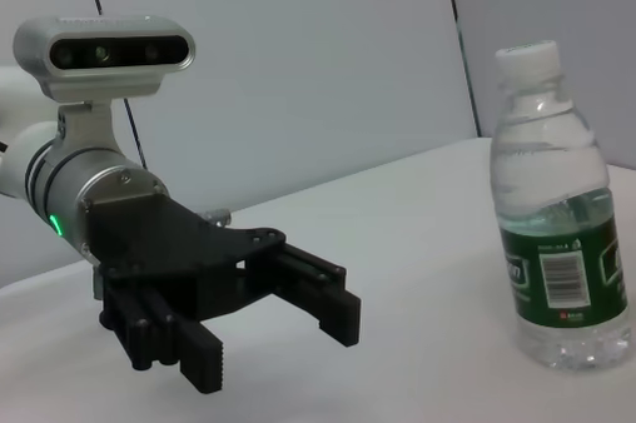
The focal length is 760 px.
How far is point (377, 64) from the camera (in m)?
0.897
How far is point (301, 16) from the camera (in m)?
0.865
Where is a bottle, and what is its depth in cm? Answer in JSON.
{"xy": [561, 227], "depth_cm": 40.0}
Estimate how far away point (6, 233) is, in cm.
82.4
